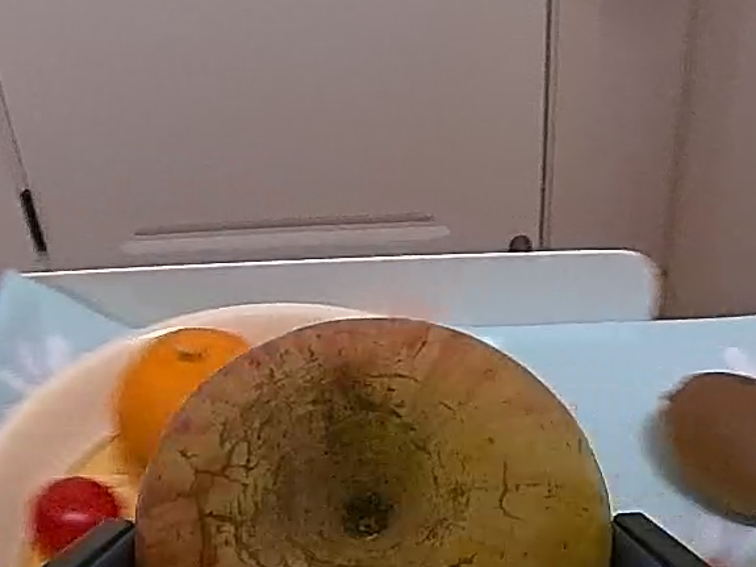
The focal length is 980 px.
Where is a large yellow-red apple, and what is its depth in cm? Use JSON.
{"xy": [370, 561], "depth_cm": 12.2}
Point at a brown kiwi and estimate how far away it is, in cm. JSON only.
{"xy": [750, 442], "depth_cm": 32.1}
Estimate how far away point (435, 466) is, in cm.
12.8
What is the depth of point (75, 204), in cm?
141.0
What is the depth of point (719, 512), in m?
0.333
